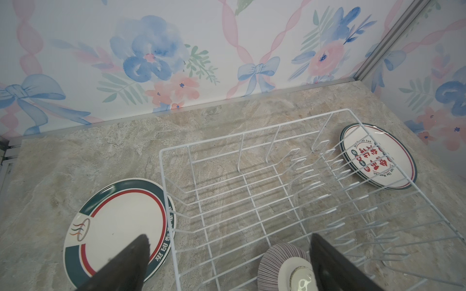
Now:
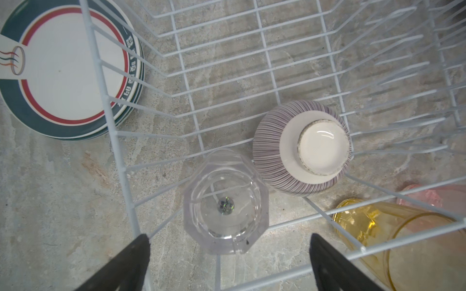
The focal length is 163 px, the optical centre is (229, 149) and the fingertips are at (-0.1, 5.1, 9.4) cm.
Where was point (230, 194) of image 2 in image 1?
out of view
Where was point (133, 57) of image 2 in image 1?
[169, 230]
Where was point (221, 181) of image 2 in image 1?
out of view
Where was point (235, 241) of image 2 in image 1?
out of view
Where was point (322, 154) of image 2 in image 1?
out of view
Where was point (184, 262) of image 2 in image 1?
out of view
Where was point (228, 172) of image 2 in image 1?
out of view
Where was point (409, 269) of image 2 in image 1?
out of view
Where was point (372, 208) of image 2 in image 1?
out of view
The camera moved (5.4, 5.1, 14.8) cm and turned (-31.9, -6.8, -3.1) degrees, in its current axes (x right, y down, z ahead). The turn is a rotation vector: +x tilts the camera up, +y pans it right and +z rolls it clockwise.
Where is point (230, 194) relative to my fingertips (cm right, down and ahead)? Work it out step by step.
Same point in image 1: out of view, so can't triangulate
Depth by eye ≈ 12.3 cm
Right of the camera ≈ 0.1 cm
Down from the camera ≈ 3.2 cm
From the fingertips = (right, down, depth) - fingertips = (0.1, 3.2, 12.3) - (-0.1, 5.1, 9.4) = (0.2, -1.9, 2.9) cm
Between the fingers? no
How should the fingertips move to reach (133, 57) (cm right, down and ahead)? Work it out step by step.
Same point in image 1: (169, 230)
Lens distortion: small, but non-square pixels can throw off triangulation
Depth by eye ≈ 20.9 cm
Right of the camera ≈ -12.2 cm
Down from the camera ≈ -11.0 cm
From the fingertips = (right, down, depth) - fingertips = (-12.2, -11.0, 20.9) - (-0.1, 5.1, 9.4) = (-12.1, -16.1, 11.5) cm
Between the fingers? no
